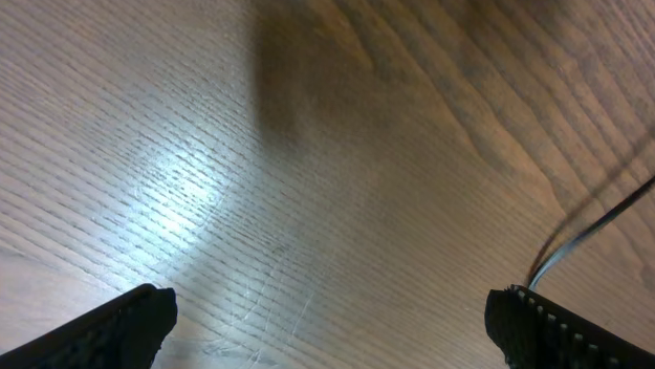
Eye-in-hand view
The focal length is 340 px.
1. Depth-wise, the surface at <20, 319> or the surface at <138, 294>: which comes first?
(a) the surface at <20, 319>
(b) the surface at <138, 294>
(b) the surface at <138, 294>
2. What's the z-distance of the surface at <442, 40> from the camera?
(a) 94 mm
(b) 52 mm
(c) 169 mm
(c) 169 mm
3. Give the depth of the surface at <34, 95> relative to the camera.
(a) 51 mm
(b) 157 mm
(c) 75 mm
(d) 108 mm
(b) 157 mm
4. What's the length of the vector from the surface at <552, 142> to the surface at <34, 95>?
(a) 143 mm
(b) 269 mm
(b) 269 mm
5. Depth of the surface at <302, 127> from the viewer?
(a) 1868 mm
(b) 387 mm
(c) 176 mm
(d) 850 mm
(c) 176 mm
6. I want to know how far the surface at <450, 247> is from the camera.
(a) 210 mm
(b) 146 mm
(a) 210 mm
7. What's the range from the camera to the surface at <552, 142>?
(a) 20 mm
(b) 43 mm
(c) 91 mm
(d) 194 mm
(d) 194 mm
